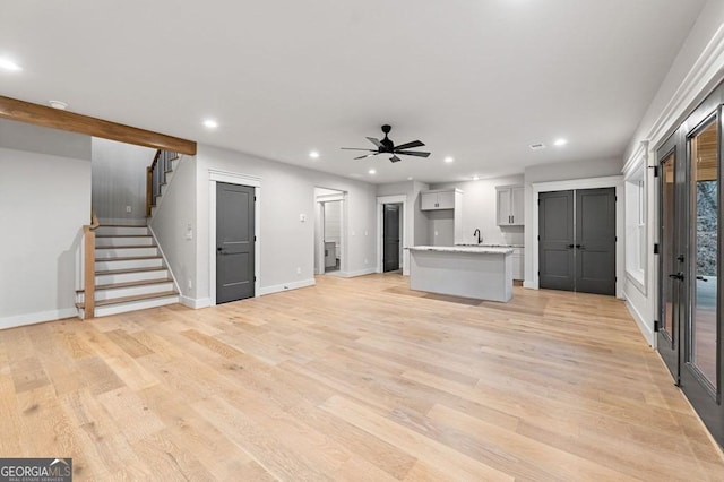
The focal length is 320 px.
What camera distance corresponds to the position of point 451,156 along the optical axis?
6031 millimetres

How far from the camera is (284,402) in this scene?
7.52 feet

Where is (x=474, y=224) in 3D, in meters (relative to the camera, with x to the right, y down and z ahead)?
(2.98, -0.43, 8.44)

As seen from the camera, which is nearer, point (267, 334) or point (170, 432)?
point (170, 432)

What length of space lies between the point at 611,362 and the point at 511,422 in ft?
5.43

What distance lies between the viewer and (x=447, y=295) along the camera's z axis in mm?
5957

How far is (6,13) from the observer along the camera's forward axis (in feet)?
6.93

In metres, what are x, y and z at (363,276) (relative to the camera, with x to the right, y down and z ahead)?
(0.05, 0.95, 8.52)

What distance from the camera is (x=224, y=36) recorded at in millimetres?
2361

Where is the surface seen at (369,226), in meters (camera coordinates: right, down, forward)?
(0.21, -0.40, 9.03)

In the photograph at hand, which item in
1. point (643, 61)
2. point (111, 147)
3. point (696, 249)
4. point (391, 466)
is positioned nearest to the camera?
point (391, 466)

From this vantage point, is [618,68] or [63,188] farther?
[63,188]

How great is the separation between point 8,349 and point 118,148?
5.53 meters

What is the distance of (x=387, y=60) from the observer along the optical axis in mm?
2672

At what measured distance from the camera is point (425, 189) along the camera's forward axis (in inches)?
361

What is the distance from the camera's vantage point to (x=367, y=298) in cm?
583

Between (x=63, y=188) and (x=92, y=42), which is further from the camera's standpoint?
(x=63, y=188)

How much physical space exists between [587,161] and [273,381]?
22.2 ft

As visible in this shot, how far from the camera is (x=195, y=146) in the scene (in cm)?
509

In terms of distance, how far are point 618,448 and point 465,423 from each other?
0.82 m

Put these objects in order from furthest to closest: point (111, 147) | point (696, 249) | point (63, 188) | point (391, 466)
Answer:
point (111, 147) → point (63, 188) → point (696, 249) → point (391, 466)

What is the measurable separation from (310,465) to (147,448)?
95 centimetres

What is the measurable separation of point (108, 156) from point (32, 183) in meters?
3.45
